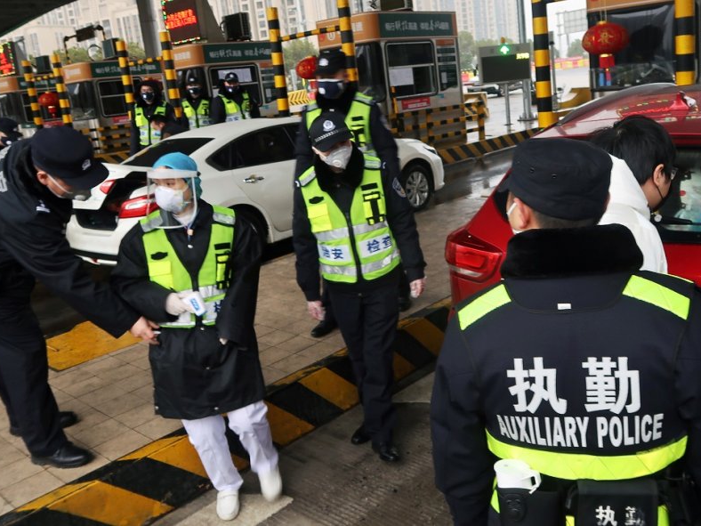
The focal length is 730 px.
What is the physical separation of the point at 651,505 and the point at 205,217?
212 centimetres

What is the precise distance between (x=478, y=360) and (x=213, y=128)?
20.8 feet

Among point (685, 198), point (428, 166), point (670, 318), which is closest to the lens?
point (670, 318)

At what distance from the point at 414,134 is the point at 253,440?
11892mm

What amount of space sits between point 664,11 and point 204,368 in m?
10.3

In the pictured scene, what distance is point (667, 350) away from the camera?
4.64 ft

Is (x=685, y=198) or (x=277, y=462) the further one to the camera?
(x=277, y=462)

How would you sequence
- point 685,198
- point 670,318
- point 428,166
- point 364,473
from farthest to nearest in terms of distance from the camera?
point 428,166 > point 364,473 > point 685,198 > point 670,318

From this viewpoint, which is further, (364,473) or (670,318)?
(364,473)

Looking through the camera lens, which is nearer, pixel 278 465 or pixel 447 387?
pixel 447 387

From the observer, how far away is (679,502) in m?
1.52

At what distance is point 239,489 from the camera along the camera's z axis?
3.50 meters

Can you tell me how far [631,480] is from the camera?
149 cm

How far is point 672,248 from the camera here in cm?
256

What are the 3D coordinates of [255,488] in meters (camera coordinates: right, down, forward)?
(-0.45, 1.08, 3.52)

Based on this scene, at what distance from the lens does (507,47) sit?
1754 cm

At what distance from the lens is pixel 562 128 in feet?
11.0

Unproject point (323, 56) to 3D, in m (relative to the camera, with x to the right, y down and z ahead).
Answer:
(-0.18, -1.39, 4.93)

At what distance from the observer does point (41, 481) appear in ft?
11.3

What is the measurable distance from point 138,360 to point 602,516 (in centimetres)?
390

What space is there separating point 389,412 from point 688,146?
1.81 metres

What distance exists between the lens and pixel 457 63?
49.8 feet

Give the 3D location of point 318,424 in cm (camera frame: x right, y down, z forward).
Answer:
(-18, 90, 409)
